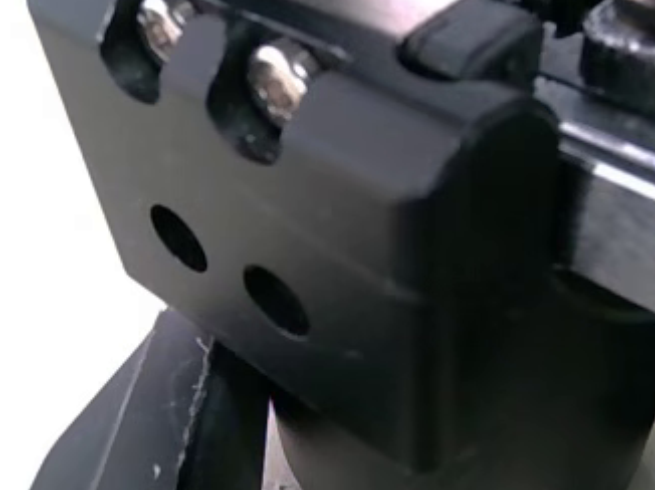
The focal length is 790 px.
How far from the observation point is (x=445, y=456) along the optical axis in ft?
0.175

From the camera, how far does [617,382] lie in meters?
0.064

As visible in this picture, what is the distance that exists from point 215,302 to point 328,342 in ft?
0.033

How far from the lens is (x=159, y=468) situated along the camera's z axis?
0.200 feet

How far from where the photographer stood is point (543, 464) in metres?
0.069

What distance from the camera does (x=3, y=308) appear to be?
0.392ft

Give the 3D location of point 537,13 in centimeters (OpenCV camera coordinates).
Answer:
(1.5, -1.6, 5.4)

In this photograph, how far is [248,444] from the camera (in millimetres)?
75

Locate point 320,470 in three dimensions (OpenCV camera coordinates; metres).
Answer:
(-0.001, 0.023, 0.081)

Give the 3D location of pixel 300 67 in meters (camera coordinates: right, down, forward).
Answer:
(-0.002, -0.011, 0.047)

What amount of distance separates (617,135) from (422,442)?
0.023m

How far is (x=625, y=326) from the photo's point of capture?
58 millimetres

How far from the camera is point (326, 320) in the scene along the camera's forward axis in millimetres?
51

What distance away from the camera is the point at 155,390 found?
2.64 inches

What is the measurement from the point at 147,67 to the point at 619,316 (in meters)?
0.037
